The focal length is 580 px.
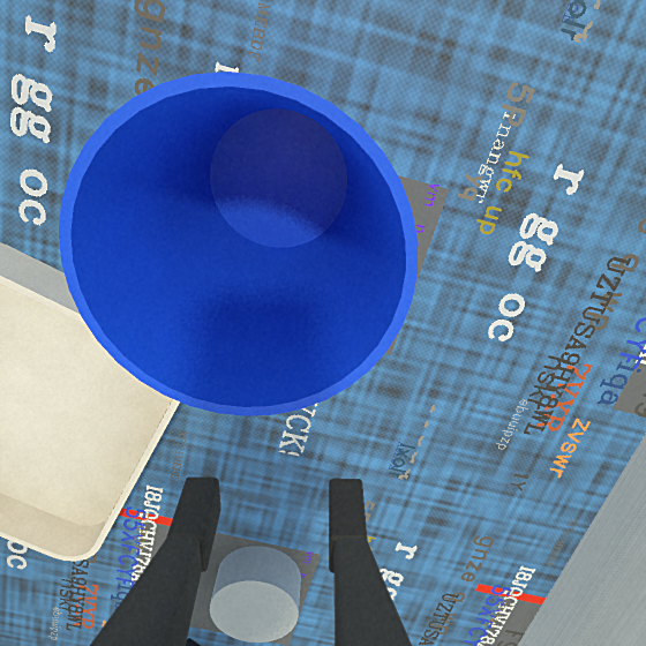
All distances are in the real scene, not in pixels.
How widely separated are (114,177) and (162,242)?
0.042 metres

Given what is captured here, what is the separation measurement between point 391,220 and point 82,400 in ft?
0.677

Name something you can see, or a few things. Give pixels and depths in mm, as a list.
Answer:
- tray [65, 418]: 298 mm
- cylinder [256, 594]: 318 mm
- cup [238, 243]: 246 mm

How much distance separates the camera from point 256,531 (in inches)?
13.03

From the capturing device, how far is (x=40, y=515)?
32.2cm

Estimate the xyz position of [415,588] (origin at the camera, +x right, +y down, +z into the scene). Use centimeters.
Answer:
(5.5, 15.9, 34.7)

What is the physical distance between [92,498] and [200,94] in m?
0.255

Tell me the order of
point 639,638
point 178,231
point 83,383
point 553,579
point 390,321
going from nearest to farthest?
point 390,321 → point 178,231 → point 83,383 → point 553,579 → point 639,638

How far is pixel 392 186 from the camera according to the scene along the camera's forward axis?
5.42 inches

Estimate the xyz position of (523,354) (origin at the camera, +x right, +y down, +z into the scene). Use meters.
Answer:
(0.096, 0.015, 0.279)

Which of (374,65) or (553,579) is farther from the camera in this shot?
(553,579)

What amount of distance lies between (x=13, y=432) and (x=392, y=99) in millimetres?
249

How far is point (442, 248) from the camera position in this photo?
257 mm

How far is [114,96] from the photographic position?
23.4 centimetres

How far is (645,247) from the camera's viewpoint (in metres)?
0.255

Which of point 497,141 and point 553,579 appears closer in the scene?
point 497,141

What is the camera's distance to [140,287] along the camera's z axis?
17.8cm

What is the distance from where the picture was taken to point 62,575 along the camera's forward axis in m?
0.350
